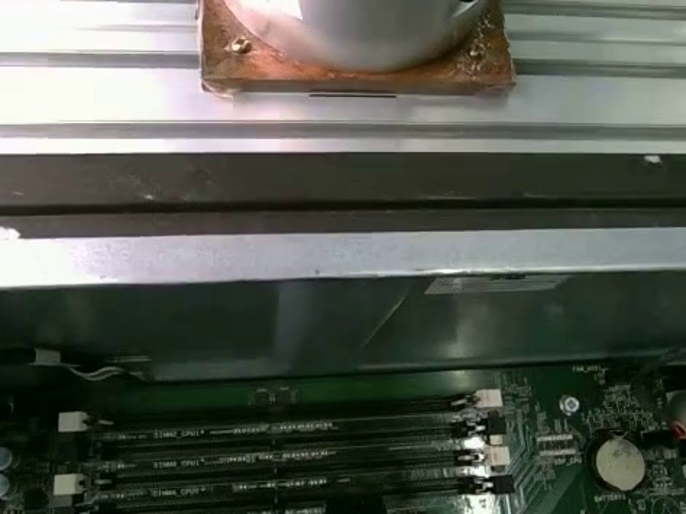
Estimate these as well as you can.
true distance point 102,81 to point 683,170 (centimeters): 26
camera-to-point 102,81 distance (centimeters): 27
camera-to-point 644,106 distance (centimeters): 31
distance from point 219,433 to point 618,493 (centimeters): 16
